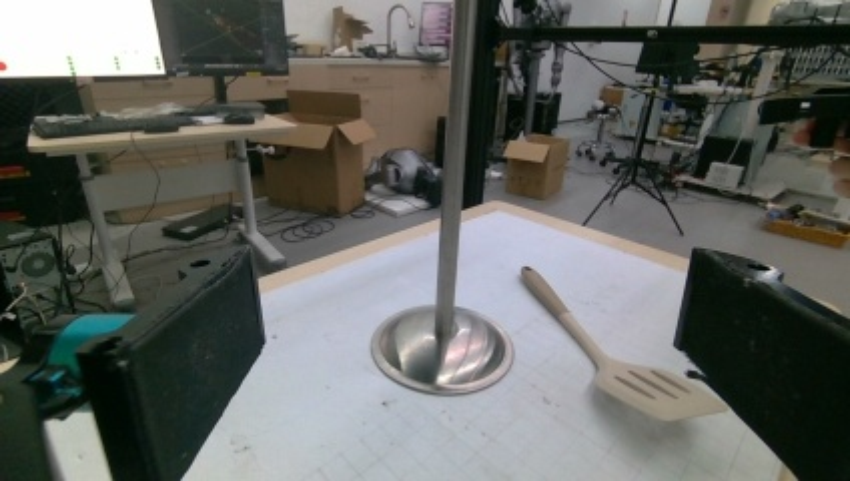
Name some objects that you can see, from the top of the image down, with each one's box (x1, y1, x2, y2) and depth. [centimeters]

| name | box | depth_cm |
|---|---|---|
| computer monitor | [152, 0, 289, 76] | 160.2 |
| computer monitor | [0, 0, 164, 80] | 138.4 |
| black tripod | [583, 78, 684, 236] | 305.7 |
| cardboard box | [599, 86, 625, 106] | 397.2 |
| cardboard box | [259, 90, 375, 216] | 237.7 |
| white desk | [28, 116, 293, 311] | 172.4 |
| black keyboard | [32, 116, 194, 138] | 137.1 |
| cardboard box | [505, 134, 569, 200] | 286.0 |
| computer tower | [694, 136, 754, 178] | 320.9 |
| white desk | [48, 202, 780, 481] | 38.2 |
| computer tower | [0, 220, 74, 353] | 134.9 |
| beige slotted spatula | [521, 267, 728, 421] | 36.6 |
| shiny metal bowl | [371, 307, 513, 395] | 45.0 |

